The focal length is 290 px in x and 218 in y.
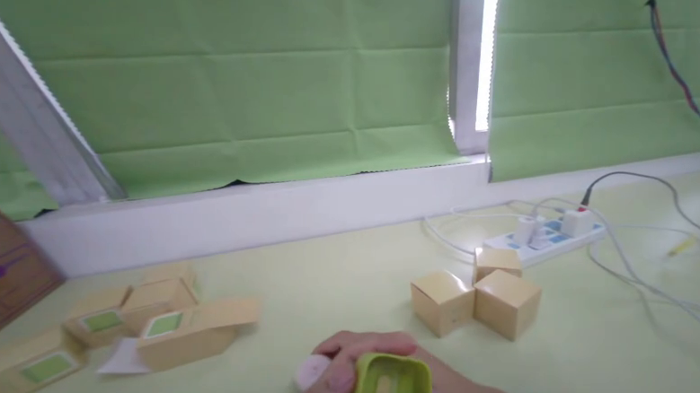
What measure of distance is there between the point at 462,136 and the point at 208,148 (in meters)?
0.54

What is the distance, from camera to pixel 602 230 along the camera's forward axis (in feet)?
1.49

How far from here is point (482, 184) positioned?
0.62m

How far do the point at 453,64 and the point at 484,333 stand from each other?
2.050ft

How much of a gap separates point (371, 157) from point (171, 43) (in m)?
0.43

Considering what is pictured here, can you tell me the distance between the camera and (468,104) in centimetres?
61.6

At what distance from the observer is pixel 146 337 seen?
1.078ft

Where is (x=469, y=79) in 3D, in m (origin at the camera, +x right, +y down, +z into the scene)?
(0.250, -0.324, 0.592)

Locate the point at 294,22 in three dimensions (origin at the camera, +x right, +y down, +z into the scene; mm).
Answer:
(-90, -384, 492)

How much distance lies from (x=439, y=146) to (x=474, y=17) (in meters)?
0.32

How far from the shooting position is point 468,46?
0.56 m

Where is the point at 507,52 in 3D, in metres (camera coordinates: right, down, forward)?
(0.296, -0.359, 0.528)

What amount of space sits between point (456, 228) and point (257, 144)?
46.0 centimetres

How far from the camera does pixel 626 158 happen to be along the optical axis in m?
0.65

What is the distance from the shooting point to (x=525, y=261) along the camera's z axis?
1.375 feet

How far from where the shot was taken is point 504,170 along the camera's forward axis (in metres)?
0.61

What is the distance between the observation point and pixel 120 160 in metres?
0.59
